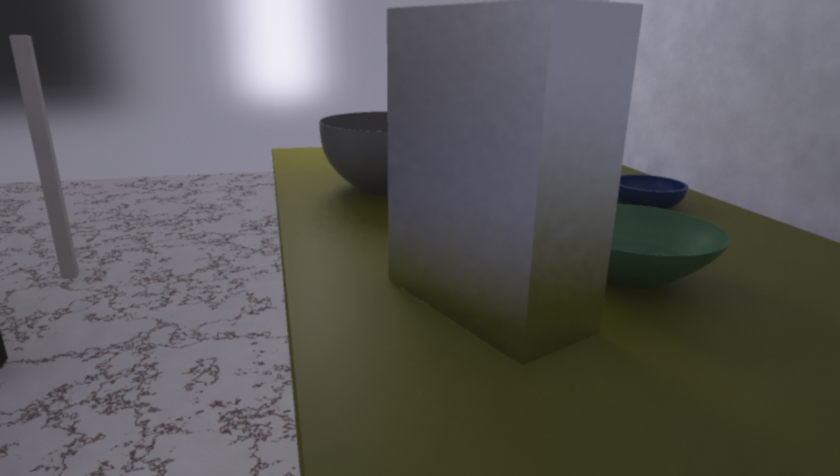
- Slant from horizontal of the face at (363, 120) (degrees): 88
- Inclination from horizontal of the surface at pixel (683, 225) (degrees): 59
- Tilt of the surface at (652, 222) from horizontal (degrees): 54
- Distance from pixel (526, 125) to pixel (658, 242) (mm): 267
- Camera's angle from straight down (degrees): 70
